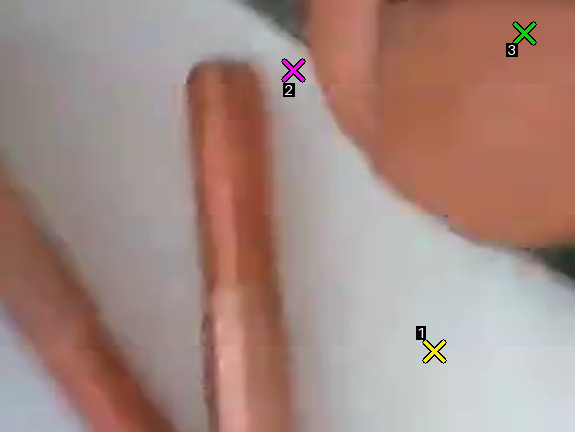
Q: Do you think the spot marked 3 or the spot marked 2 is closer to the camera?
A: spot marked 3
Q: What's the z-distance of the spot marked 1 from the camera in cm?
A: 23.6
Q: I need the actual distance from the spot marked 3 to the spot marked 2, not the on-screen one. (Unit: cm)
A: 16.8
